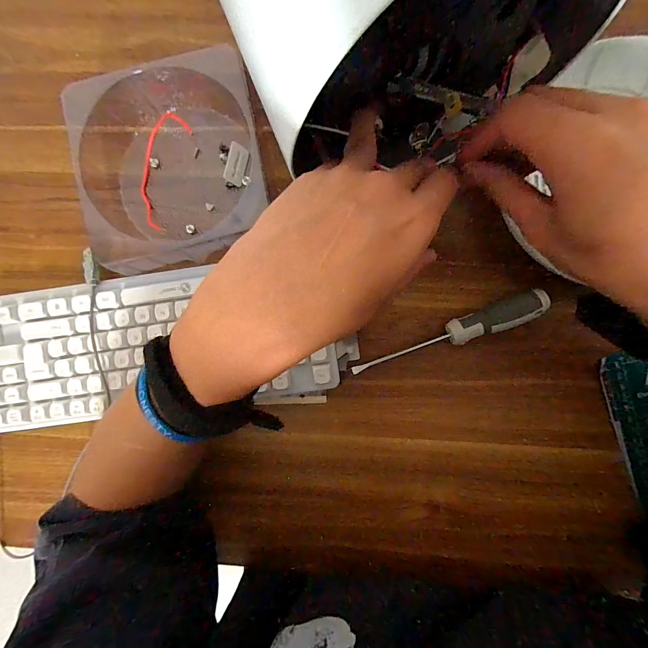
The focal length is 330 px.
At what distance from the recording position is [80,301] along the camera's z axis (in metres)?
0.32

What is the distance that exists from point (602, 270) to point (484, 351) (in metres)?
0.16

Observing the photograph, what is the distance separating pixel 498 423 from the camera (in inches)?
12.42

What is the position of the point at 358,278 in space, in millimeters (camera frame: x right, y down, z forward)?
(16, -20, 151)

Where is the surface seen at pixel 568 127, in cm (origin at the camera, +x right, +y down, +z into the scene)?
(11.1, -8.9, 15.1)

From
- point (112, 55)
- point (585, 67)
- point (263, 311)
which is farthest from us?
point (112, 55)

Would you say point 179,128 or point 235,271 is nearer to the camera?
point 235,271

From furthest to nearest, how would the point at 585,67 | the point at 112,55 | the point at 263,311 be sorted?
the point at 112,55 > the point at 585,67 > the point at 263,311

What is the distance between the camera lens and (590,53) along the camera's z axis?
292 millimetres

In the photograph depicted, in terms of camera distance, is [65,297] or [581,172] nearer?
[581,172]

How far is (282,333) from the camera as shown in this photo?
0.450 feet

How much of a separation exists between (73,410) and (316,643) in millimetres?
280

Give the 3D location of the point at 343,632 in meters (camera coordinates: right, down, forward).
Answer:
(0.013, 0.200, 0.216)

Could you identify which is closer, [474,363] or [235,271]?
[235,271]

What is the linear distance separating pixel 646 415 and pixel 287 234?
0.35 m

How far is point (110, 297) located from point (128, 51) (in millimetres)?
258

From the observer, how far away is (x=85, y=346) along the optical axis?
313 mm

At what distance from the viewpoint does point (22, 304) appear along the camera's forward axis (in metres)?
0.32

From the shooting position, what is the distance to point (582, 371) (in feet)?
1.02

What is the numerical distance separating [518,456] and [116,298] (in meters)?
0.41

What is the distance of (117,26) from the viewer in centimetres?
34.7

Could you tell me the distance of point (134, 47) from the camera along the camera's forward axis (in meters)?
0.34

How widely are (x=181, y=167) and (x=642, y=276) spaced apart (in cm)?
36.7
